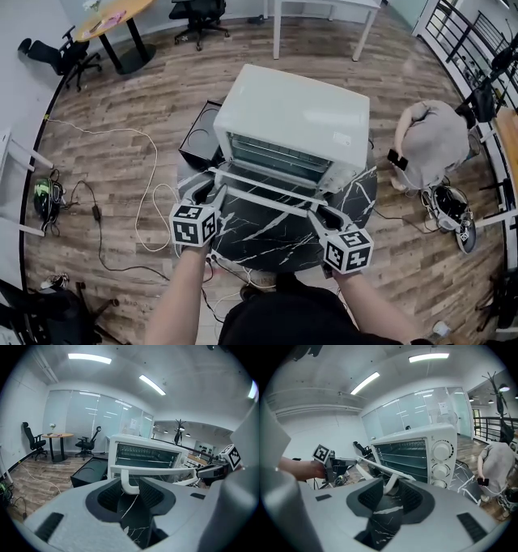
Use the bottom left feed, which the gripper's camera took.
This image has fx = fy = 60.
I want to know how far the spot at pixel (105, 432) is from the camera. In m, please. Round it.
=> 2.42 m from the camera.
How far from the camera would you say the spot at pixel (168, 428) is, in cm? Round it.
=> Around 341 cm.
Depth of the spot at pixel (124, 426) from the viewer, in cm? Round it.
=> Its depth is about 275 cm.
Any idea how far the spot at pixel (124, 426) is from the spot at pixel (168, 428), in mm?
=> The distance is about 2853 mm.
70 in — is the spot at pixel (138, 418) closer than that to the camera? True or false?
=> False.
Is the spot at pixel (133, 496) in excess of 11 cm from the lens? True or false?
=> True.
